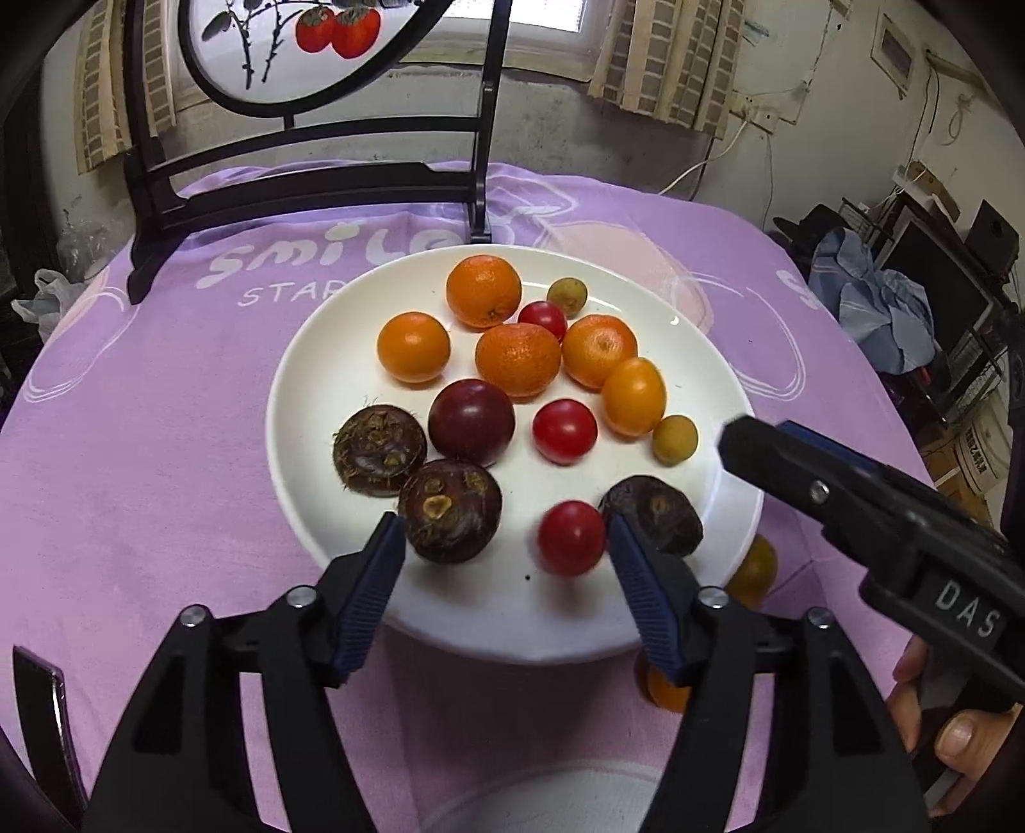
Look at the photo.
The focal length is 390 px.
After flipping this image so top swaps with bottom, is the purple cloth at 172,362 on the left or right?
Left.

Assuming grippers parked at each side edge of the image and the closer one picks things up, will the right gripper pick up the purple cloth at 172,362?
No.

